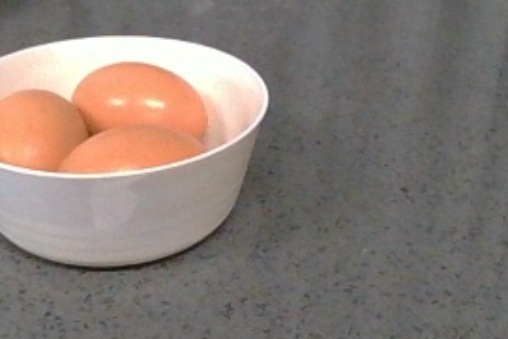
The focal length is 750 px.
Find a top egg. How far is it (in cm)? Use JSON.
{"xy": [128, 92], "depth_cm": 29.3}
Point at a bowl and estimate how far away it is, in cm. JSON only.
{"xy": [128, 218], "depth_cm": 23.7}
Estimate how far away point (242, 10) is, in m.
0.500
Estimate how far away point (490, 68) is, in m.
0.412
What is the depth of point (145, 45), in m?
0.316
